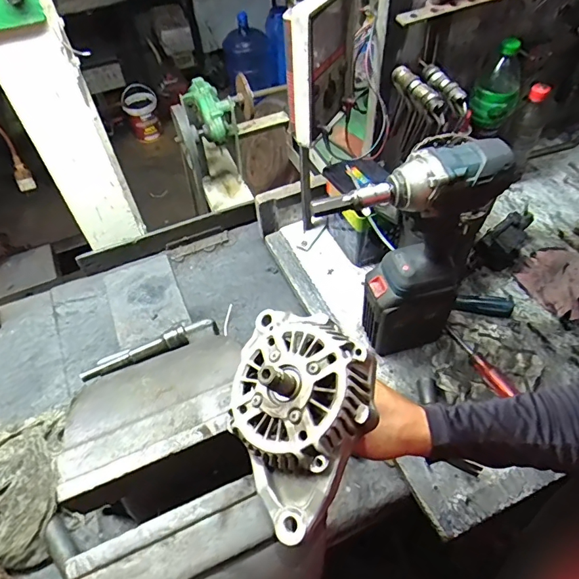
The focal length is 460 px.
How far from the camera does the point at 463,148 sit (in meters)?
0.48

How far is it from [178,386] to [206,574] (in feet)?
0.54

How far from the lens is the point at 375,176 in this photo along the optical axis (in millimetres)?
800

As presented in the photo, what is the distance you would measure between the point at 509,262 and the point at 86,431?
0.70m

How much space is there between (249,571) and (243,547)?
0.063 feet

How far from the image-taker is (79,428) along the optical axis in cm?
42.4

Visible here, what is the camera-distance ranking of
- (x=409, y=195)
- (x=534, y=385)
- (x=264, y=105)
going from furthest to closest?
(x=264, y=105)
(x=534, y=385)
(x=409, y=195)

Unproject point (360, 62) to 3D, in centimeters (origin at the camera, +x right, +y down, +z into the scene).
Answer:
(11.3, -36.3, 73.3)

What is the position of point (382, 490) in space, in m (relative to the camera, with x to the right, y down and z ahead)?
(0.126, 0.273, 0.624)

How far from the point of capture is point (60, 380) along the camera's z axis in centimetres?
75.8

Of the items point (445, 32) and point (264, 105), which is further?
point (264, 105)

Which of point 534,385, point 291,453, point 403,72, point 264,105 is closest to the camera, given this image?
point 291,453

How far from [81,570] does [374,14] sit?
2.552ft

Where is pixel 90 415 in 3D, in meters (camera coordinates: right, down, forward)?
(-0.188, 0.119, 0.434)

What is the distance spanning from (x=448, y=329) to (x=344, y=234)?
0.25 meters

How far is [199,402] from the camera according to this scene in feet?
1.38

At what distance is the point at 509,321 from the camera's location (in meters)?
0.74

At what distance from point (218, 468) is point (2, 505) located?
1.003ft

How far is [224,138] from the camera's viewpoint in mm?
1023

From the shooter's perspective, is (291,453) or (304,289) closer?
(291,453)

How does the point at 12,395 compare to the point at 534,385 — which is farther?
the point at 12,395

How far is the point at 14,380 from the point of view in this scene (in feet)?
2.52

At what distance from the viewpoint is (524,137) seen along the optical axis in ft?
2.92
